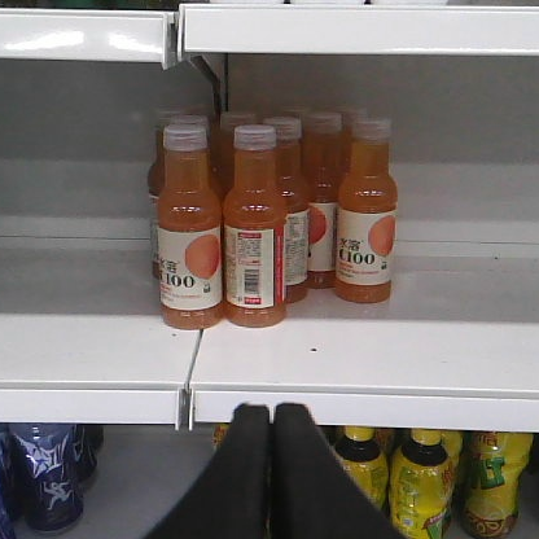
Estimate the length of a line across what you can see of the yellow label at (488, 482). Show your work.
True span ≈ 5.8 cm
Edge pixels: (468, 478), (517, 489)
Span in pixels = √((517 − 468)² + (489 − 478)²) = 50 px
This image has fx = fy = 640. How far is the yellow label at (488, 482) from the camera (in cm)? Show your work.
Depth = focal length × true span / span in pixels = 640 × 5.8 / 50 = 74.2 cm
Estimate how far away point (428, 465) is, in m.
0.656
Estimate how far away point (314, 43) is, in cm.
43.0
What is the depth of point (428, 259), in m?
0.843
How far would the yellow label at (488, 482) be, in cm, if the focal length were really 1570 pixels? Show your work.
Depth = focal length × true span / span in pixels = 1570 × 5.8 / 50 = 182.1 cm
